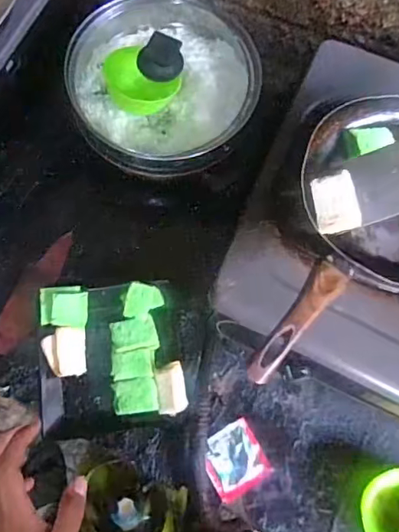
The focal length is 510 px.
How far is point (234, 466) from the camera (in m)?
0.665
